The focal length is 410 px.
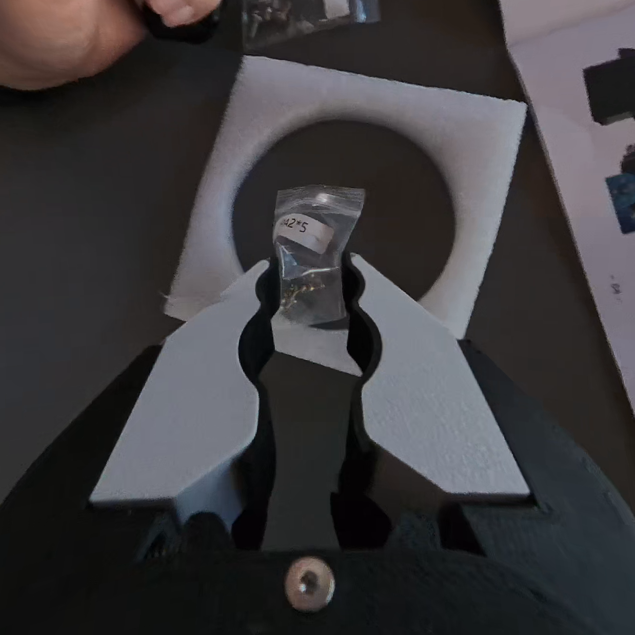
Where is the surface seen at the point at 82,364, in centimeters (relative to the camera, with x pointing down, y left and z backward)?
(2.1, 10.9, -19.2)

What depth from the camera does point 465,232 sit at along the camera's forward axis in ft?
0.515

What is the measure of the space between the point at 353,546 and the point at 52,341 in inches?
6.39

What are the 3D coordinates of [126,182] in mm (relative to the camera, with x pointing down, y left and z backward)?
(-65, 90, -193)

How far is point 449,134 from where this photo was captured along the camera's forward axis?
157 mm

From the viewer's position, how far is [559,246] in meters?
0.159

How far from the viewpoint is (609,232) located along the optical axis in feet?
0.509

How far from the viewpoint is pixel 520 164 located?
163 millimetres

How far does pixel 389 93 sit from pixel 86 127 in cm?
14.7

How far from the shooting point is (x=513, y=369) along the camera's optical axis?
161mm

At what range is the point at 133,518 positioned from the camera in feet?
0.206

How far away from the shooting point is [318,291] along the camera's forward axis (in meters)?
0.147

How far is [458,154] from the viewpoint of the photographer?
0.514 ft

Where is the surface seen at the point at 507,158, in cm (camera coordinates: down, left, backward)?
(-6.1, -7.2, -15.4)

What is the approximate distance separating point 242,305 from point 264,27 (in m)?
0.150
